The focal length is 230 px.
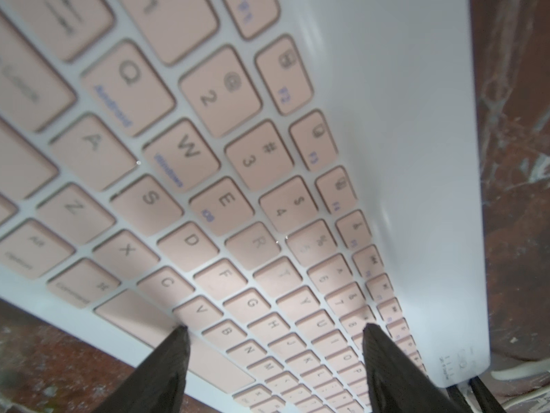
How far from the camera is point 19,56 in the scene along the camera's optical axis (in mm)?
46

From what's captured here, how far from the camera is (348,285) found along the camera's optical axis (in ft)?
0.291

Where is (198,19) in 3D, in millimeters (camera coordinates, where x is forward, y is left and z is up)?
(46, 15, 35)

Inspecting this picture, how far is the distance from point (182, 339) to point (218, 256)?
3.8 centimetres

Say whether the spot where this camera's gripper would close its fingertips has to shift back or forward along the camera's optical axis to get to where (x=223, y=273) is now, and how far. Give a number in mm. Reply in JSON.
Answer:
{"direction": "back", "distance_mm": 17}

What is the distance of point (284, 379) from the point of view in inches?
4.64

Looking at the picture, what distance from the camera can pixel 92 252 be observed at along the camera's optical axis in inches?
2.72

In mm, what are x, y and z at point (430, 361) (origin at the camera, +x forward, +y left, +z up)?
(127, -85, -79)

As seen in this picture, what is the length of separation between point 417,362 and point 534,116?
12.1 centimetres

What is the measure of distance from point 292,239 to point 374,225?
0.027 meters

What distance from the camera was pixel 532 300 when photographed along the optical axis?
4.13 inches

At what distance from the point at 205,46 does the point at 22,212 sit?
63 millimetres

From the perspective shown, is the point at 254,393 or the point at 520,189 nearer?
the point at 520,189

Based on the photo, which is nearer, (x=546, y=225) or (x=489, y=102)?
(x=489, y=102)

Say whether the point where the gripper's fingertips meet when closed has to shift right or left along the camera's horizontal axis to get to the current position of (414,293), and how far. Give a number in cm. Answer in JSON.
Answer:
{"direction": "right", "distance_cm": 5.7}

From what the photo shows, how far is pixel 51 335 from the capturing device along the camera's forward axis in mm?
85

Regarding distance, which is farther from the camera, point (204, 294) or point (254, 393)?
point (254, 393)

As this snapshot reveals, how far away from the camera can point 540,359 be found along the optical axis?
140 millimetres

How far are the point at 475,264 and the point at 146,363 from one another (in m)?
0.122

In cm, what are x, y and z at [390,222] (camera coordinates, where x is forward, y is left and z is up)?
(7.6, -3.8, -0.5)

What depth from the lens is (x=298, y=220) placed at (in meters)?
0.071

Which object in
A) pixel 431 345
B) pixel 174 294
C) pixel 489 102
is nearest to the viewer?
pixel 489 102

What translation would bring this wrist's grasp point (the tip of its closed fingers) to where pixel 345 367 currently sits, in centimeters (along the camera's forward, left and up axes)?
(2.3, -3.6, -2.7)

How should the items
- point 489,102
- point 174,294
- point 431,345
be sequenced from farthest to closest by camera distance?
point 431,345 > point 174,294 > point 489,102

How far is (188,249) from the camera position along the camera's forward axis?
0.237 ft

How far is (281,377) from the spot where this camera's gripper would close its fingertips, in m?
0.037

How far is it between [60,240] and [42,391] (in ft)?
0.281
